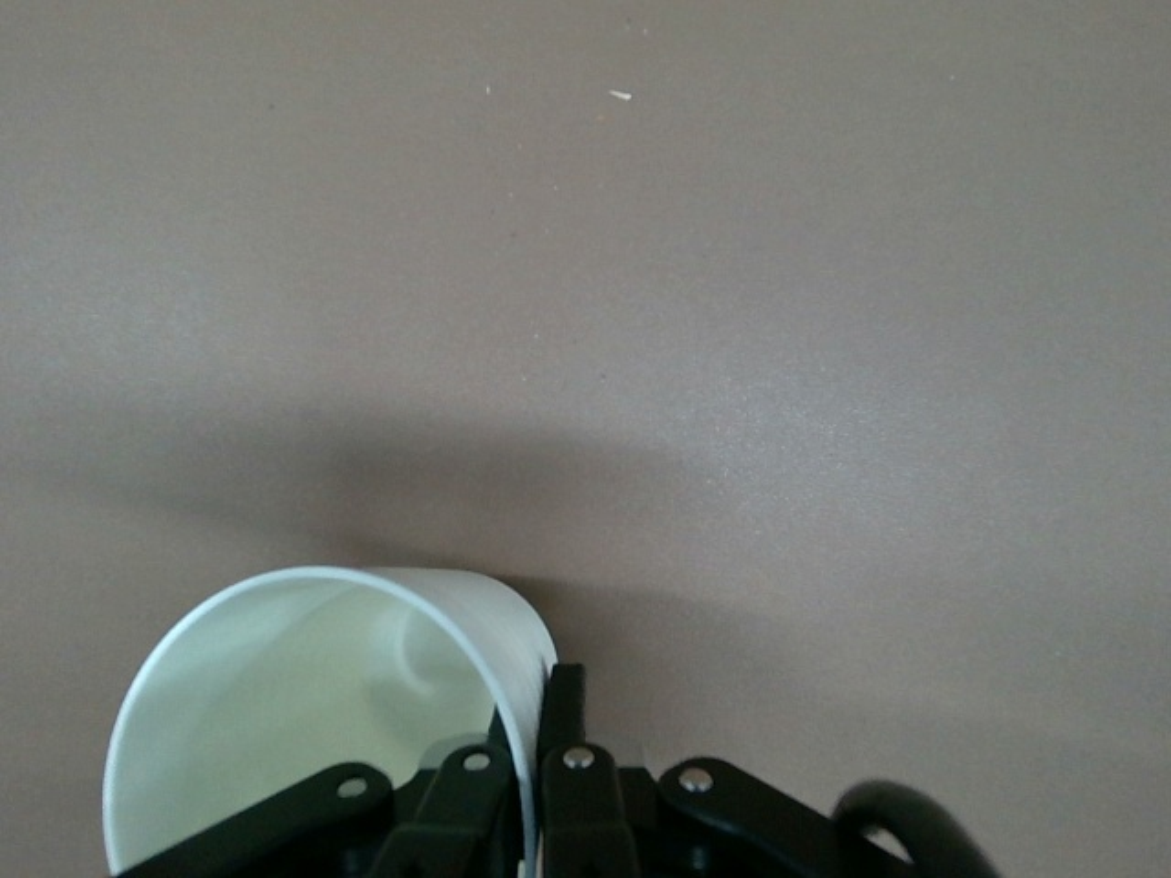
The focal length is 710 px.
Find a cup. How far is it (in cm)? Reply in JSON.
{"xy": [306, 668], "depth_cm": 17.9}
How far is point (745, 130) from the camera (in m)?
0.203
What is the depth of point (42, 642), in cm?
20.5
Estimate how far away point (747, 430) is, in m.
0.201
